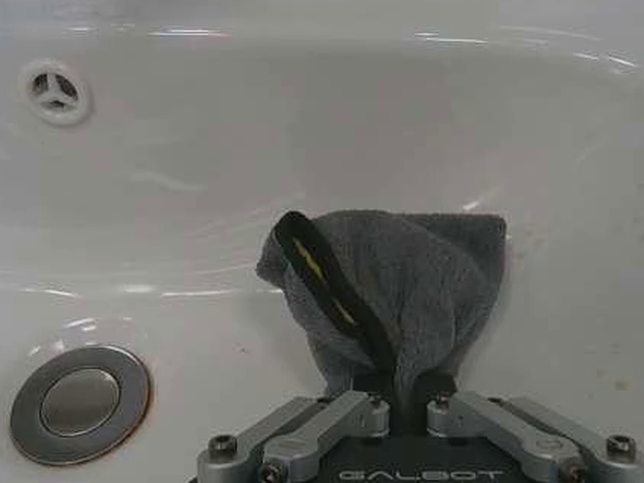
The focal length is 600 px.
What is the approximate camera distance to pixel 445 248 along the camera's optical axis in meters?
0.202

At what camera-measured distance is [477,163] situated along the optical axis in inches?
10.07

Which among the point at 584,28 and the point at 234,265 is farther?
the point at 234,265

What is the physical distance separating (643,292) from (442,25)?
0.134m

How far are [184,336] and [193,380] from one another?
0.023 metres

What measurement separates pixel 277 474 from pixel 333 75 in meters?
0.176

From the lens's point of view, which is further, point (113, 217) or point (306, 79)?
point (113, 217)

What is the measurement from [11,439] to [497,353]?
212 millimetres

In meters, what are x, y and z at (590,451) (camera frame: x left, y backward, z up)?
(-0.056, -0.119, -0.044)

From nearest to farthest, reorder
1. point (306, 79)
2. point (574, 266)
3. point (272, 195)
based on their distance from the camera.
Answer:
point (574, 266), point (306, 79), point (272, 195)

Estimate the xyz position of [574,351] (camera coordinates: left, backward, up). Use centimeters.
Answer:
(-9.5, -21.5, -4.2)

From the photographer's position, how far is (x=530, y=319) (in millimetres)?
231

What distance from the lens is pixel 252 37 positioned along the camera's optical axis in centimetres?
24.6

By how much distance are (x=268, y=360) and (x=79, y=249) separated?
0.110 m

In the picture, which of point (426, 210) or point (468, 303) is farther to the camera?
point (426, 210)

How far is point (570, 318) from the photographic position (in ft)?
0.723

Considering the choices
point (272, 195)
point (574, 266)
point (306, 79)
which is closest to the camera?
point (574, 266)

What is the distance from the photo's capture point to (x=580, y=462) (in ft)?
0.382

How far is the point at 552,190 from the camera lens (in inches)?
9.34

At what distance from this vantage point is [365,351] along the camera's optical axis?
183mm

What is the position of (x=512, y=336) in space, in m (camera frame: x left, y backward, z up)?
(-0.077, -0.233, -0.038)

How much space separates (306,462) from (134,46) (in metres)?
0.195

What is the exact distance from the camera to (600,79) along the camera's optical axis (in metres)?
0.227
